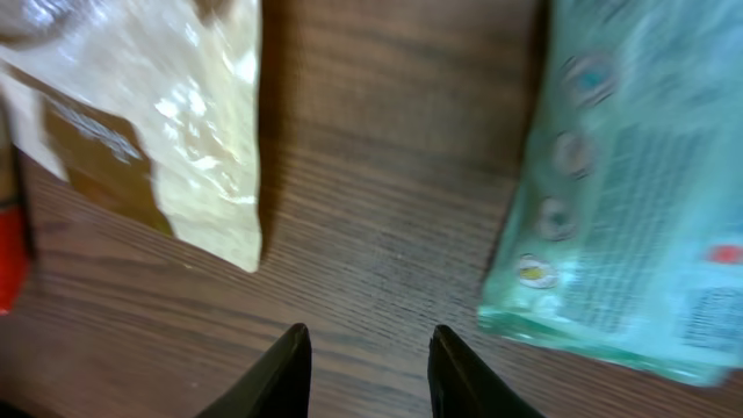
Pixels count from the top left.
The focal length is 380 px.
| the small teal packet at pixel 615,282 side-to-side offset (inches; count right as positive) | +3.3 |
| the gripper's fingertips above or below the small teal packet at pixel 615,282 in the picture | below |
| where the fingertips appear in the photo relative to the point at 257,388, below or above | above |
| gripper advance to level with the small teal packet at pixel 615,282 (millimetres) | 35 |
